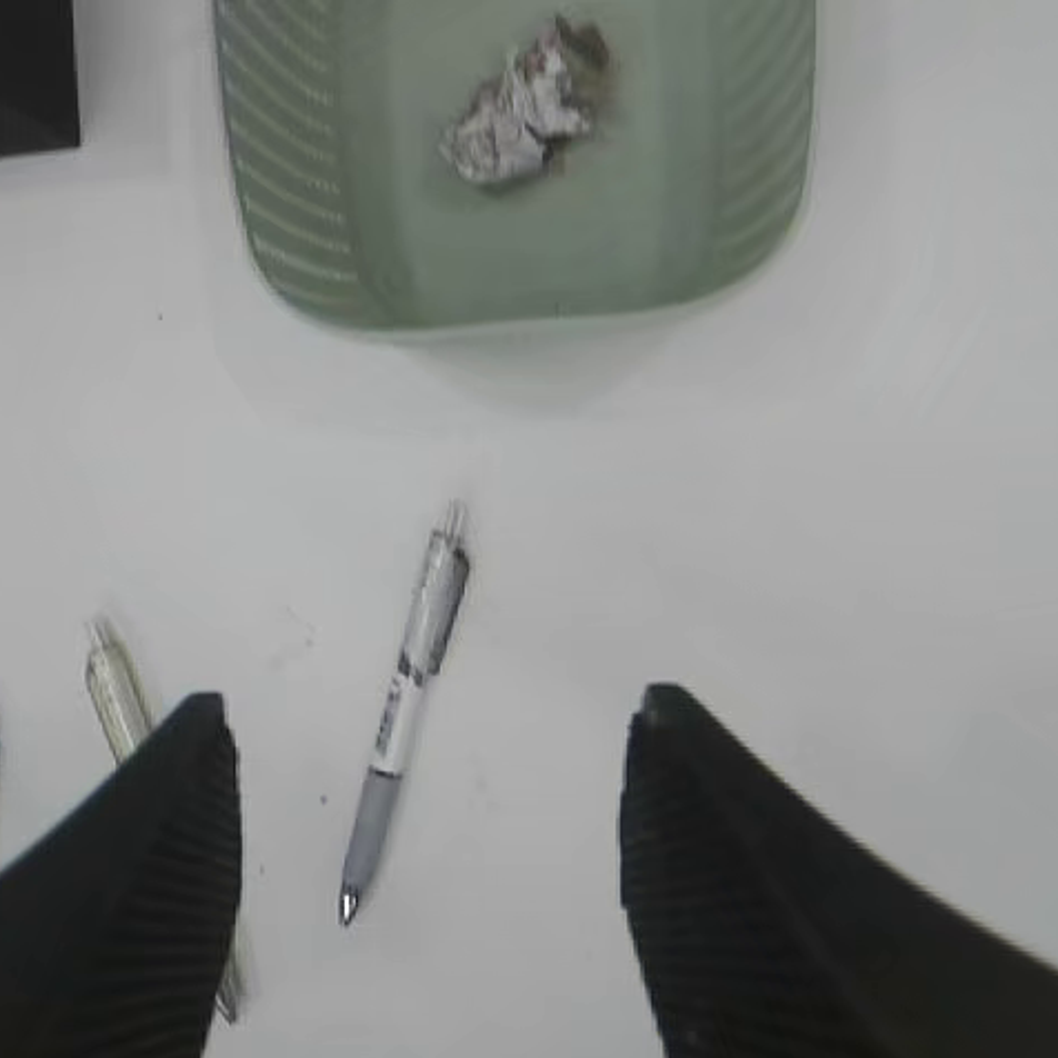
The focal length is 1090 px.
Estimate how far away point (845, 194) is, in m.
0.35
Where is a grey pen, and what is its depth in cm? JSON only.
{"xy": [441, 587], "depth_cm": 36.6}
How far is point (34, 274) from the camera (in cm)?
39.7
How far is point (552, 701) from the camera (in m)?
0.37
